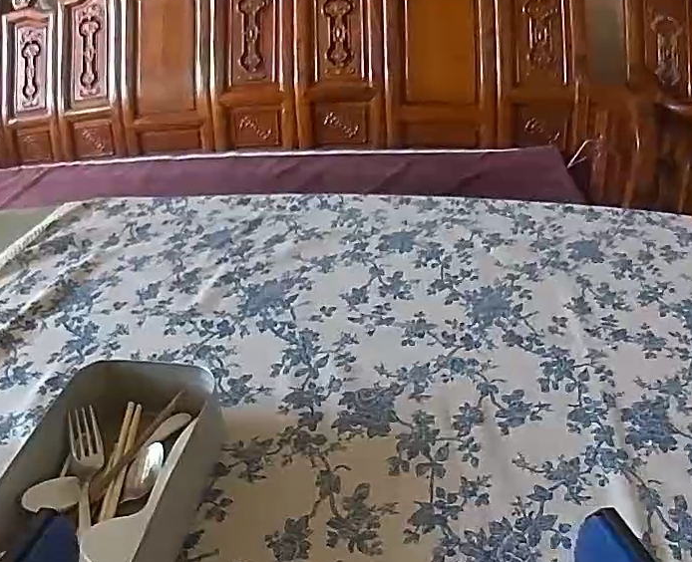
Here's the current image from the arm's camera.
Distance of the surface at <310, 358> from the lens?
0.544 m.
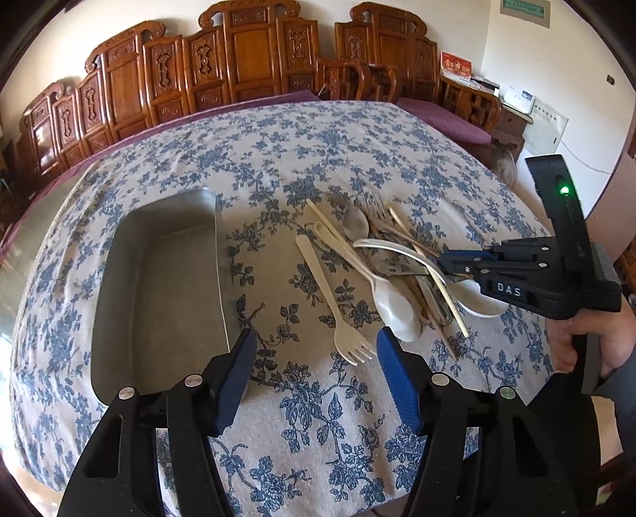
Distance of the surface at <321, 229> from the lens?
0.270 m.
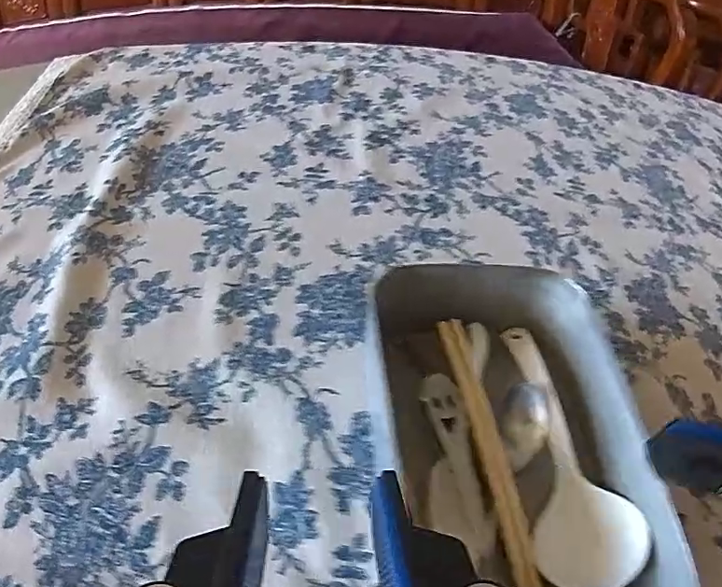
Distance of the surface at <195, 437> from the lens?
0.274 m.
